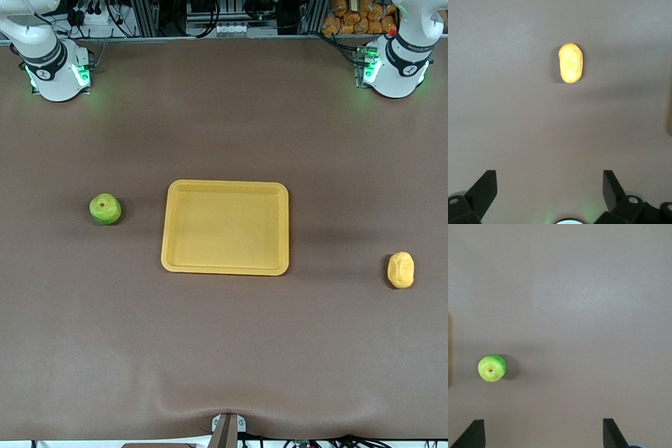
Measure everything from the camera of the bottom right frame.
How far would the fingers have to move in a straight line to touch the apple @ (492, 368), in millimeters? 448 mm
